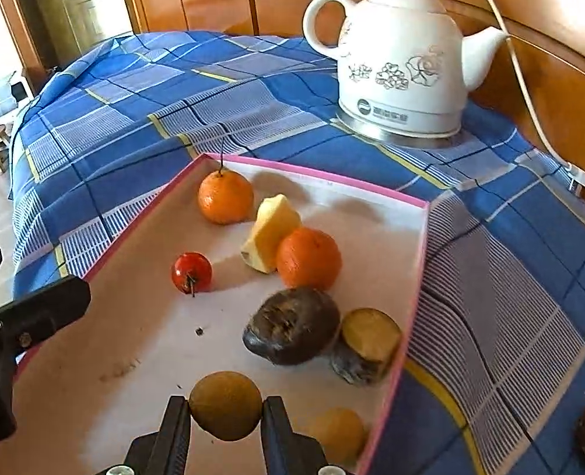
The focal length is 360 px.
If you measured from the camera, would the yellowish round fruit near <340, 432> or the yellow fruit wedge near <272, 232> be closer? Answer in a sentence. In the depth comparison of the yellowish round fruit near <340, 432> and the yellow fruit wedge near <272, 232>, the closer one is the yellowish round fruit.
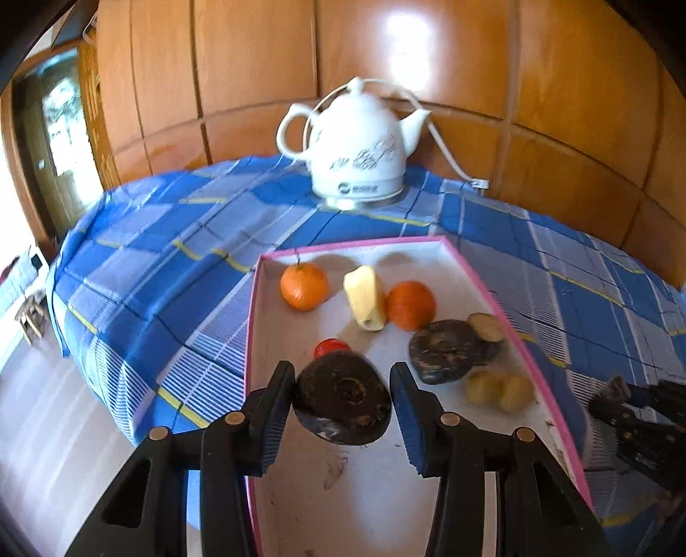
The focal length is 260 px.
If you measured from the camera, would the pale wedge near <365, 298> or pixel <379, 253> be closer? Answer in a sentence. In the depth comparison of the pale wedge near <365, 298> and pixel <379, 253>, the closer one is the pale wedge near <365, 298>.
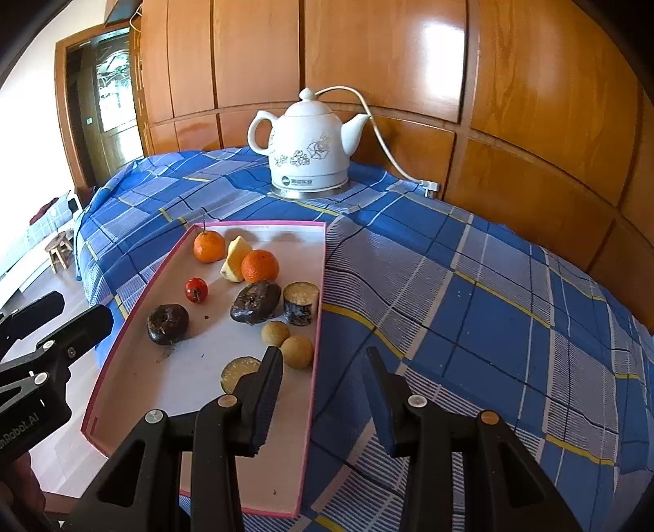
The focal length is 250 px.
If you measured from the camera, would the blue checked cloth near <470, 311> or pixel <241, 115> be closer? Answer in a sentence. In the depth comparison of the blue checked cloth near <470, 311> and pixel <241, 115>, the closer one is the blue checked cloth near <470, 311>.
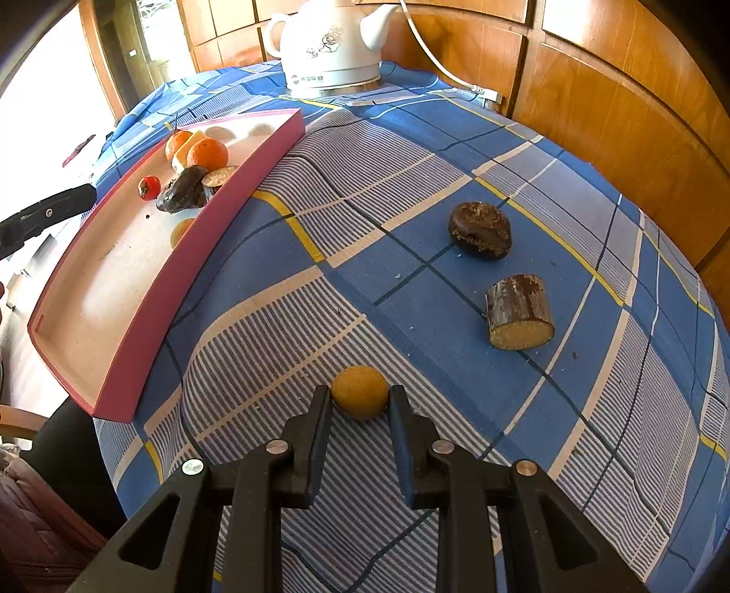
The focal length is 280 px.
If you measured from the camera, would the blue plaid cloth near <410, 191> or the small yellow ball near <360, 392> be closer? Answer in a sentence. In the depth comparison of the blue plaid cloth near <410, 191> and the small yellow ball near <360, 392>, the closer one is the small yellow ball.
